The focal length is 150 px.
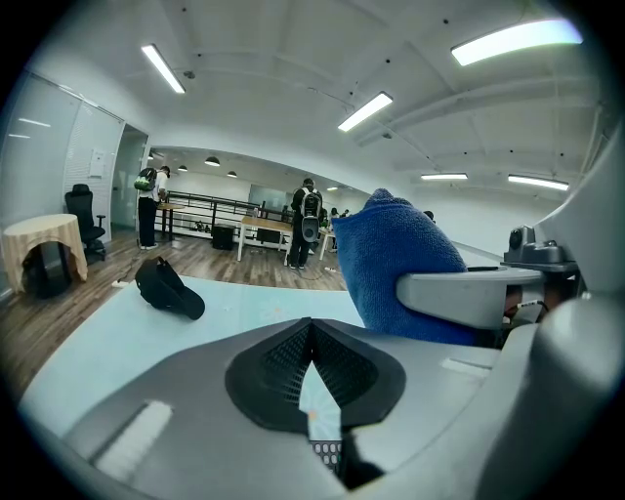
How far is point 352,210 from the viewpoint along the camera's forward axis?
5.776 metres

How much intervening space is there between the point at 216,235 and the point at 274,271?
57.19 inches

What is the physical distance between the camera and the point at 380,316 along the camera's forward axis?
0.341 feet

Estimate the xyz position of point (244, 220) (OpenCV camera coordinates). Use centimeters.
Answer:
(-125.1, -51.2, 261.1)

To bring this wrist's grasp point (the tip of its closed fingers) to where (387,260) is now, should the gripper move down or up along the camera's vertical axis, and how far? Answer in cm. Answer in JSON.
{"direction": "up", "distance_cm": 4.4}

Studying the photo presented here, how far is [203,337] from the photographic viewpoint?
12.03 inches

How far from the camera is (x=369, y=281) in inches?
4.40

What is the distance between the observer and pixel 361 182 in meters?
3.937

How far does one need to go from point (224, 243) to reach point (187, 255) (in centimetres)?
76.6

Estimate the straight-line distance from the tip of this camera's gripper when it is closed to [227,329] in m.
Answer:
0.401

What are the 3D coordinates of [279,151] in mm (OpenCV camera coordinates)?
(-740, -2261, 3086)

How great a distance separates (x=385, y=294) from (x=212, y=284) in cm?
64.9

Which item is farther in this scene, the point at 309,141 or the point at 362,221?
the point at 309,141

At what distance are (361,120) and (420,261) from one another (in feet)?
9.205

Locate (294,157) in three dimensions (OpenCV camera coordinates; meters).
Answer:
(-0.403, -2.173, 3.230)

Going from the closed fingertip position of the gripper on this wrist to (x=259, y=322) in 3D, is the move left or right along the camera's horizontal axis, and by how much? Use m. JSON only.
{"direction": "left", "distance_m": 0.174}

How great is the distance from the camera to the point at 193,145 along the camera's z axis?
240.5 centimetres

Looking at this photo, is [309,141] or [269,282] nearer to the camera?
[269,282]

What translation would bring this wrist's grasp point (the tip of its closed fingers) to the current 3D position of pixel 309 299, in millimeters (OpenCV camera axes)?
(-17, 182, 534)

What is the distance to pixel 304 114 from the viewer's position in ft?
9.357

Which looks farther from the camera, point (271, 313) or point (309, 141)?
point (309, 141)

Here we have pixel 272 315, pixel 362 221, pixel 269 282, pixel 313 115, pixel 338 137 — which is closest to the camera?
pixel 362 221

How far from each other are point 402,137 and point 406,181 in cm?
219.6

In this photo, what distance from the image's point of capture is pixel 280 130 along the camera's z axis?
9.525 feet

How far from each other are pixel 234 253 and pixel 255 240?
92.3 cm

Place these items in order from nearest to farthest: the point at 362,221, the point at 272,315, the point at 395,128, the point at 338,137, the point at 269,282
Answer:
the point at 362,221 < the point at 272,315 < the point at 269,282 < the point at 395,128 < the point at 338,137

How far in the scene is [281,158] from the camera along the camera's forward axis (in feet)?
10.352
